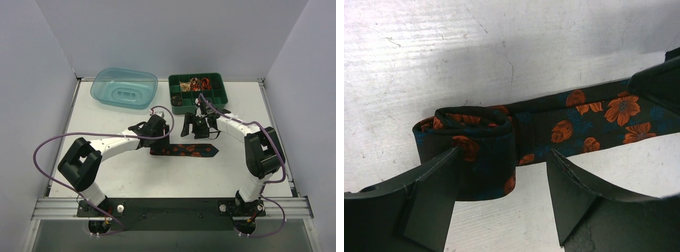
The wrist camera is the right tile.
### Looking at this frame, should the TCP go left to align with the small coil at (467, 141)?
yes

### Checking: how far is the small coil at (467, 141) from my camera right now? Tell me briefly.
Along the camera's viewing axis, the small coil at (467, 141) is 5.5 inches out.

